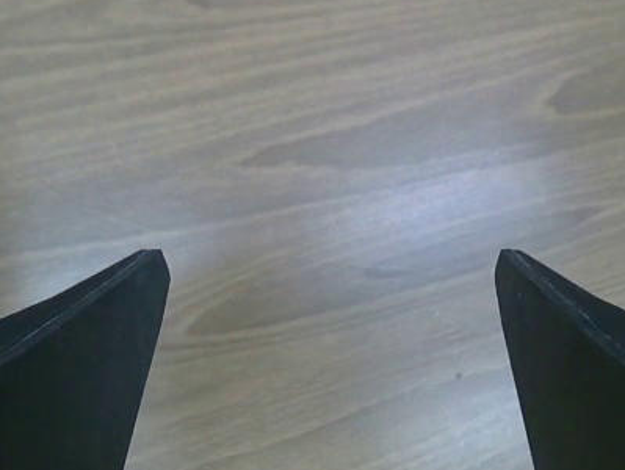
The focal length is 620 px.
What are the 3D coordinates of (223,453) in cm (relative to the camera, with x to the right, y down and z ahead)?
(-4.3, 10.7, 31.3)

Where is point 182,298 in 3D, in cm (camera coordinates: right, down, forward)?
(-6.5, 3.1, 31.6)

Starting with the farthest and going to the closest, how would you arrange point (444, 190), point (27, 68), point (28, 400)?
point (444, 190) > point (27, 68) > point (28, 400)

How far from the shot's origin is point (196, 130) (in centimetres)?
32.4

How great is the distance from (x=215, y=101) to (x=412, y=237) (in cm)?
13.0

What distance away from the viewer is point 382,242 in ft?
1.104

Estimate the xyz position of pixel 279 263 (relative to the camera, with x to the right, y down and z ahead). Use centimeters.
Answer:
(-1.7, 1.5, 32.5)

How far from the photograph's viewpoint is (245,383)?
318 mm

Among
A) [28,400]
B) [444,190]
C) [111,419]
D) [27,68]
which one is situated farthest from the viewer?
[444,190]

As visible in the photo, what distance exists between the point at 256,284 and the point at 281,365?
4.3 centimetres

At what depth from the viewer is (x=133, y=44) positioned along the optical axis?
321 millimetres

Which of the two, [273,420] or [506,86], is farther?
[506,86]

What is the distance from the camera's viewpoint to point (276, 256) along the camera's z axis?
32.6 cm

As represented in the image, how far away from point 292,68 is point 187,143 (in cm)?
7.1

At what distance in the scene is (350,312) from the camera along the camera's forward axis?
13.00 inches

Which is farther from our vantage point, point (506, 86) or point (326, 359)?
point (506, 86)

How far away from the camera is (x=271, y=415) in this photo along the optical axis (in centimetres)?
31.9

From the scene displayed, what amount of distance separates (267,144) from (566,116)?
0.610ft

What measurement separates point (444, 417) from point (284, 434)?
0.087 meters

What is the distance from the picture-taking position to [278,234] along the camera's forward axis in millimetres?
326

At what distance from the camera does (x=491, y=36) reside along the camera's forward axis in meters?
0.359

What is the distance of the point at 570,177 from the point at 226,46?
217 millimetres

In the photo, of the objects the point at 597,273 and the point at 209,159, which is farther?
the point at 597,273
